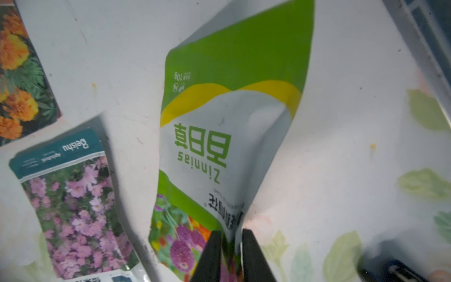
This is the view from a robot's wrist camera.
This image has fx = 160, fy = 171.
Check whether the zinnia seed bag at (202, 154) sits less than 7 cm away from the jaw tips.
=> yes
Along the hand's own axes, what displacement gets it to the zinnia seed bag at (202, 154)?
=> left 1.8 cm; up 3.3 cm; forward 3.4 cm
